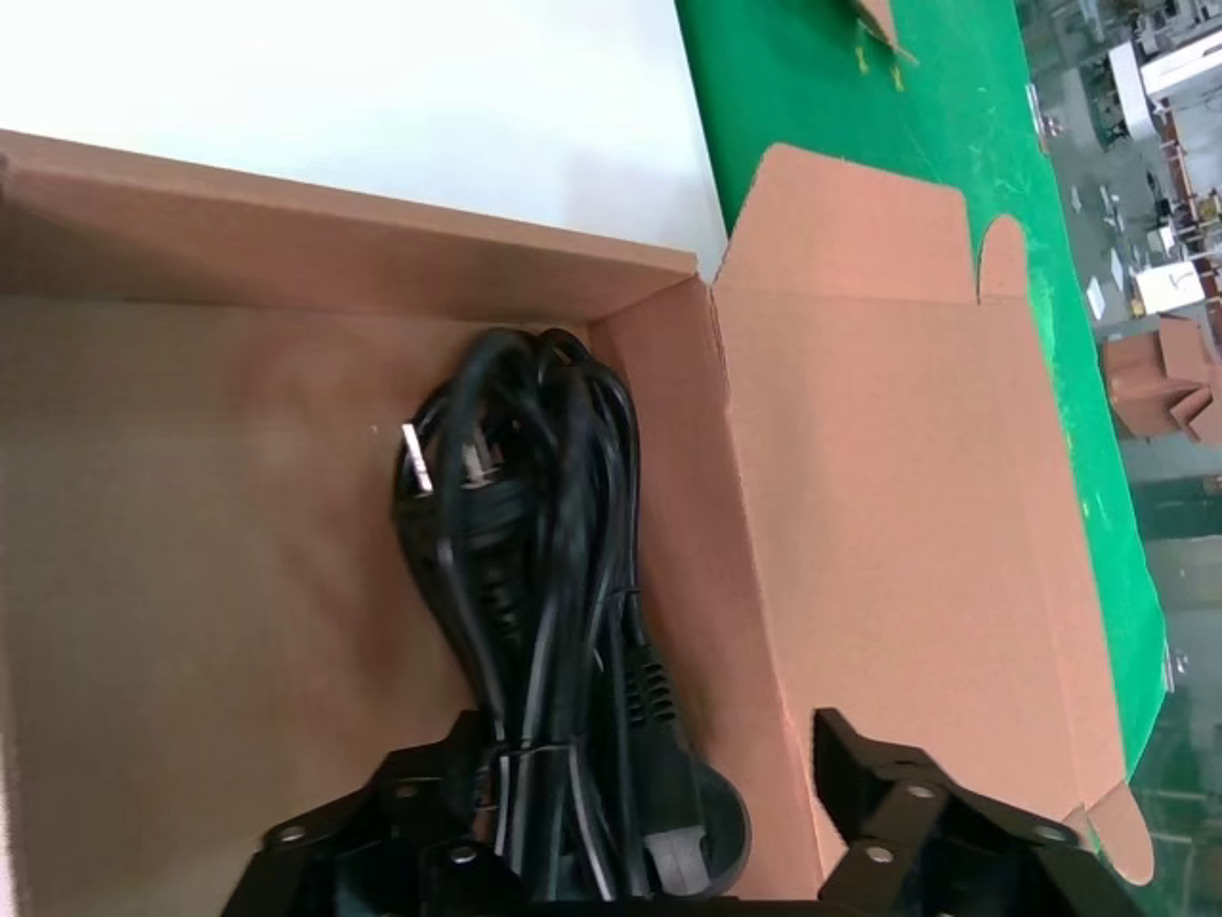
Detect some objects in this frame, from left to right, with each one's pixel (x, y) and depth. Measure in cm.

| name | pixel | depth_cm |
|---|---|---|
| black power cable | [518, 480] | 19.9 |
| open brown cardboard box | [860, 499] | 27.1 |
| open brown cardboard box | [1163, 381] | 308.6 |

